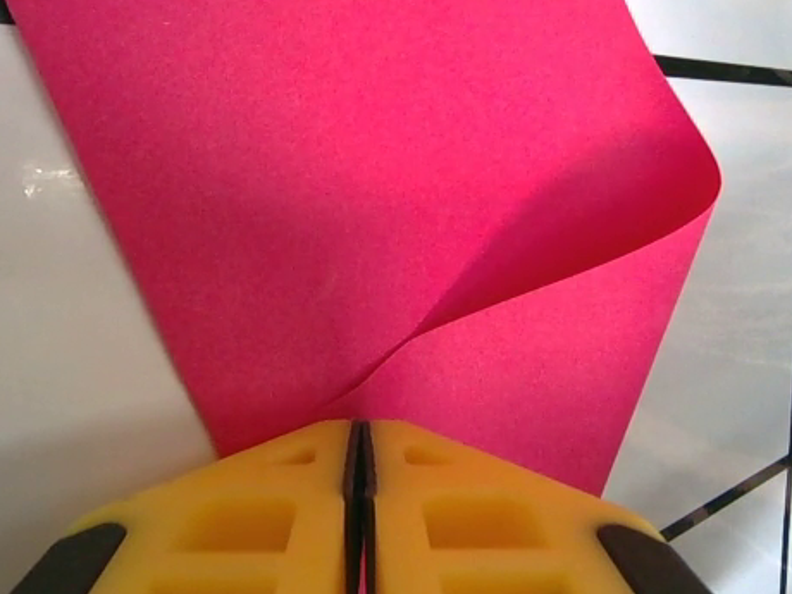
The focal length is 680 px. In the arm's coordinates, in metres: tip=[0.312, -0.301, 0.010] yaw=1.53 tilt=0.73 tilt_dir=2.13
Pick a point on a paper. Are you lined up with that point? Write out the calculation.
Paper: at (319, 95)
Spot straight below the gripper: (347, 443)
Error right in the picture ~ -0.006 m
Error up in the picture ~ 0.049 m
Picture right, in the arm's axes = (cos(yaw), sin(yaw)) = (cos(1.53), sin(1.53)) = (0.041, 0.999)
Picture up, in the arm's axes = (-sin(yaw), cos(yaw)) = (-0.999, 0.041)
Move = error right * picture right + error up * picture up = -0.006 * (0.041, 0.999) + 0.049 * (-0.999, 0.041) = (-0.049, -0.004) m
New position = tip + move = (0.312, -0.301) + (-0.049, -0.004) = (0.263, -0.305) m
Length of the move = sqrt((-0.049)**2 + (-0.004)**2) = 0.049 m
Lined up (within 0.02 m)? 0.049 >= 0.02, so no
